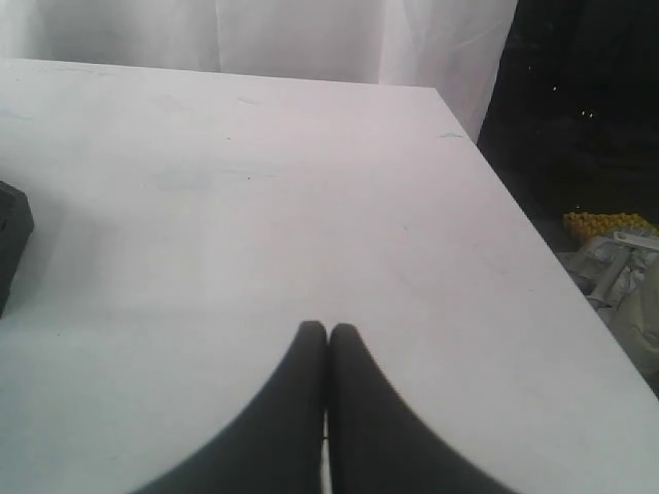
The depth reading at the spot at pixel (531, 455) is 10.4 in.
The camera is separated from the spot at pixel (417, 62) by 28.3 in.
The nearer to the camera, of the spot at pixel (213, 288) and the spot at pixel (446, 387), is the spot at pixel (446, 387).
